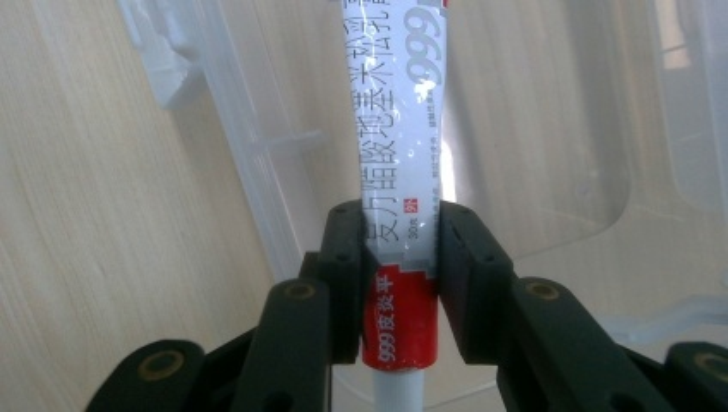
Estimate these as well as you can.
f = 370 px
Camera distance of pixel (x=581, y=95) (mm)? About 205 mm.
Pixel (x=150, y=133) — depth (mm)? About 193 mm.
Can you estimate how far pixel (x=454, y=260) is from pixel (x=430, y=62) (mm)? About 45 mm apart.
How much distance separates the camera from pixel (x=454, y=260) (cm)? That's 8.4 cm.
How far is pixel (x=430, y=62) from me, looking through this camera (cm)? I'd say 8.5 cm.
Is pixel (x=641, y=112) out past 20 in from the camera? No.
